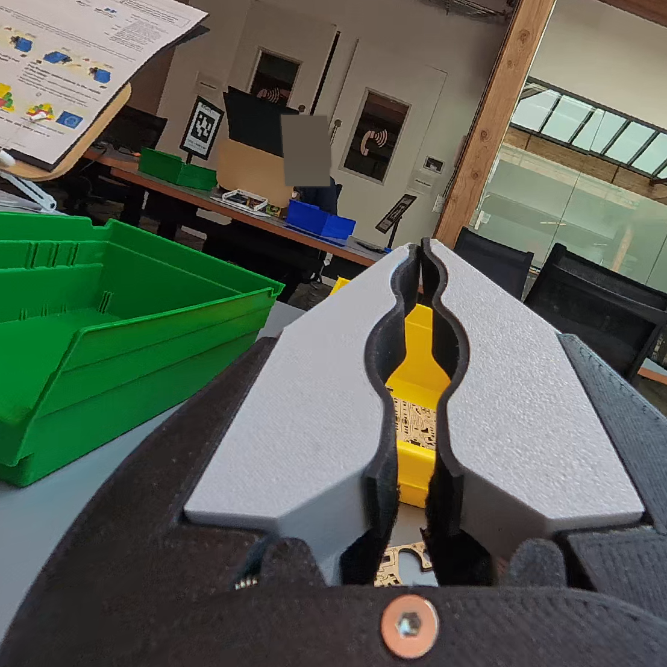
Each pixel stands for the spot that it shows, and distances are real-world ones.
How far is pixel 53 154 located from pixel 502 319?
0.852 metres

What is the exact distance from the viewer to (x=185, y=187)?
2215mm

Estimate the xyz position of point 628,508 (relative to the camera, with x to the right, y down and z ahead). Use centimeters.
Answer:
(4.0, 2.3, 6.1)

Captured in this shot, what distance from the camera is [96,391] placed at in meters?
0.328

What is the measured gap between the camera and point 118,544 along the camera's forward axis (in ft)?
0.232

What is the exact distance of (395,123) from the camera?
15.122 feet

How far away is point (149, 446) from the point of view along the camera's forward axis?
8.3 centimetres

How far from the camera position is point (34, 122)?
80.1 cm

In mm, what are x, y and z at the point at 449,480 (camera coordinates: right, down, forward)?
(18, 21, 71)

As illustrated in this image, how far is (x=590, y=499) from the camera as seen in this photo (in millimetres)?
63

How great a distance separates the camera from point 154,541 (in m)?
0.070

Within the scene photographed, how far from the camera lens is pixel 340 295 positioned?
4.31 inches

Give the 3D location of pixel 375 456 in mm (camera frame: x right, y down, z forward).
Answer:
(7, 18, 74)
